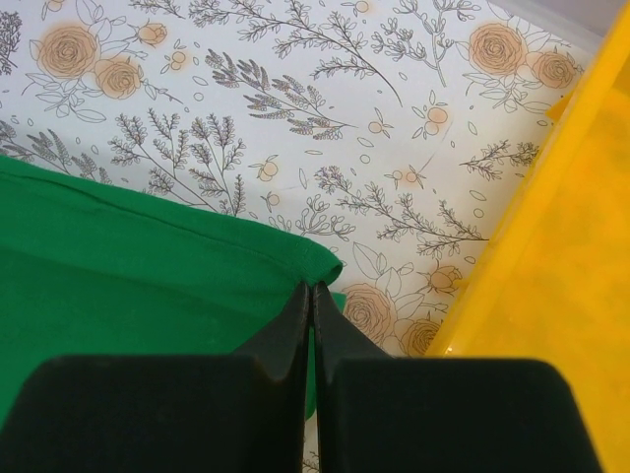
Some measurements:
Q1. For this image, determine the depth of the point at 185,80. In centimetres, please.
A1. 25.5 cm

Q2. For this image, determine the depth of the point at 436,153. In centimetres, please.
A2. 24.9 cm

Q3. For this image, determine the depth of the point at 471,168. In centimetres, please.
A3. 24.7 cm

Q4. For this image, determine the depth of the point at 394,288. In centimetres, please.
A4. 23.5 cm

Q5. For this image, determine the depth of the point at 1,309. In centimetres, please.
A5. 22.5 cm

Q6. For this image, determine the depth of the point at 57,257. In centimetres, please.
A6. 22.7 cm

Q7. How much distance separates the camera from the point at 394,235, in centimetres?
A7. 24.0 cm

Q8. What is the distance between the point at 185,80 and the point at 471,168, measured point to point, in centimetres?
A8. 19.6 cm

